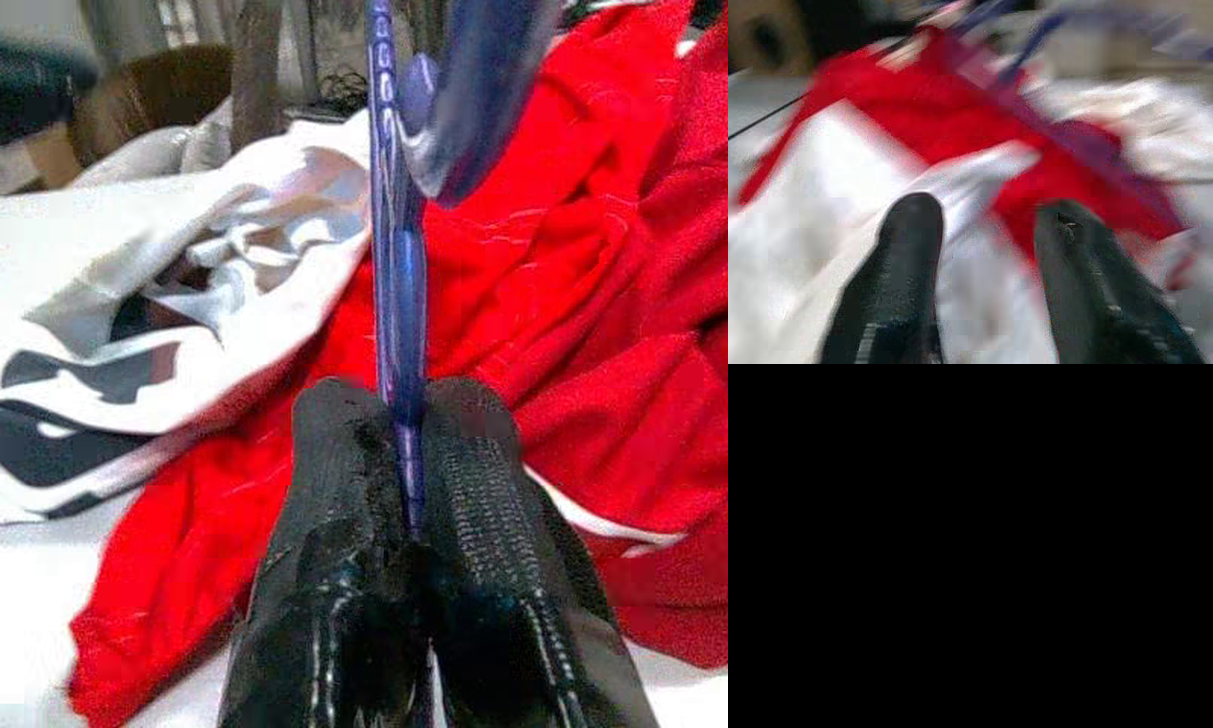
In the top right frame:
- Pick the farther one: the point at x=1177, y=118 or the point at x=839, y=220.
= point at x=1177, y=118
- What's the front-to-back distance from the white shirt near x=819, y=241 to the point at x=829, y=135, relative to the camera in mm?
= 42
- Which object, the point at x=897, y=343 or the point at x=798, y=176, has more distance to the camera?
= point at x=798, y=176
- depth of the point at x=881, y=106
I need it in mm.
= 345
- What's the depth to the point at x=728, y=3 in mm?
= 843
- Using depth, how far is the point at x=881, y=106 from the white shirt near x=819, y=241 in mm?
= 143
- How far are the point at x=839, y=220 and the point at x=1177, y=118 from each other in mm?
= 416
